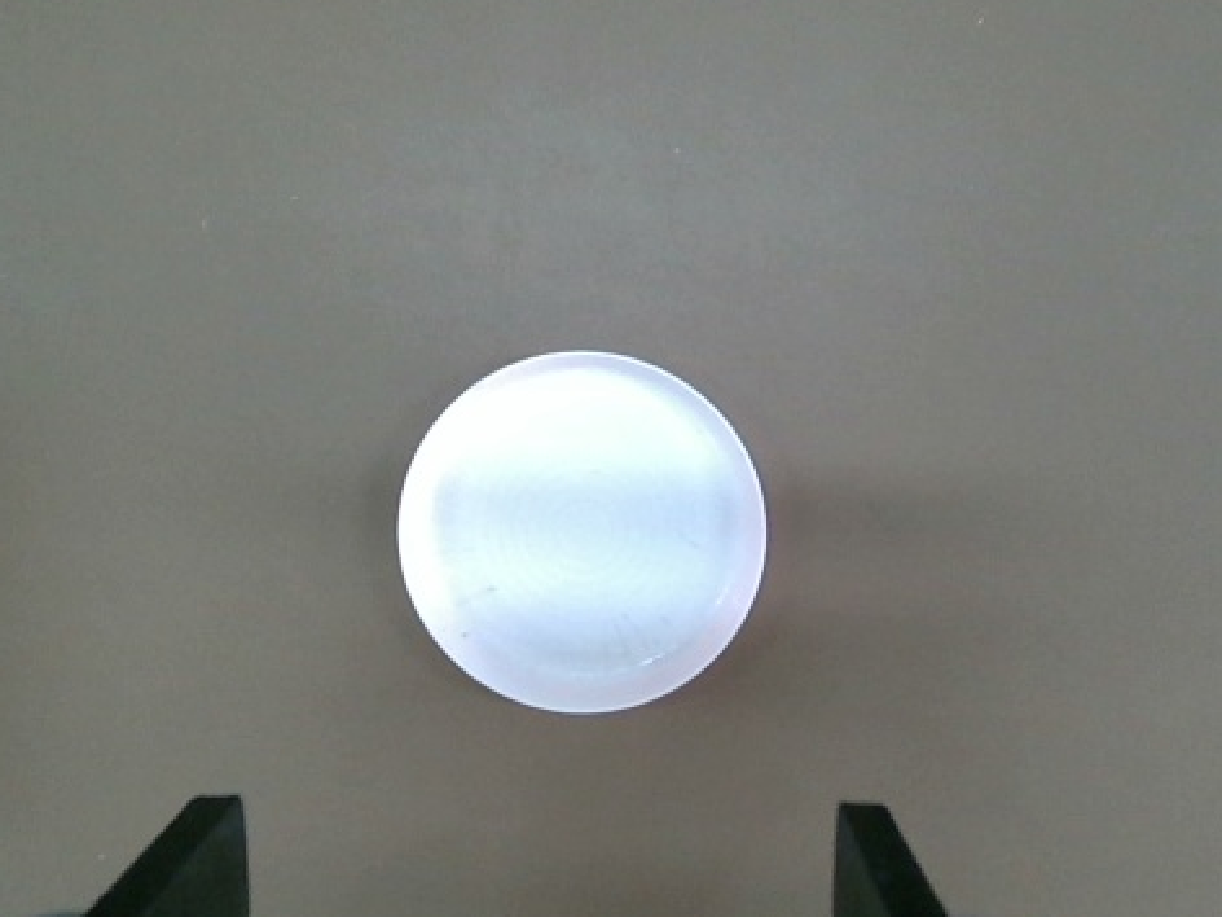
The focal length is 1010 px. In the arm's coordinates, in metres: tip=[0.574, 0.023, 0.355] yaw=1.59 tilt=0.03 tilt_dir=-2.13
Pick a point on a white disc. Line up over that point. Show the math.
White disc: pixel (578, 511)
Going straight down, the gripper lands at: (606, 510)
Offset right in the picture ≈ -0.014 m
Offset up in the picture ≈ -0.001 m
Picture right, in the arm's axes = (cos(yaw), sin(yaw)) = (cos(1.59), sin(1.59)) = (-0.019, 1.000)
Picture up, in the arm's axes = (-sin(yaw), cos(yaw)) = (-1.000, -0.019)
Move = offset right × picture right + offset up × picture up = -0.014 × (-0.019, 1.000) + (-0.001) × (-1.000, -0.019) = (0.001, -0.014) m
New position = tip + move = (0.574, 0.023) + (0.001, -0.014) = (0.575, 0.009) m
Distance to move = √(0.001² + (-0.014)²) = 0.014 m
Lined up before moving (within 0.02 m)? 0.014 < 0.02, so yes
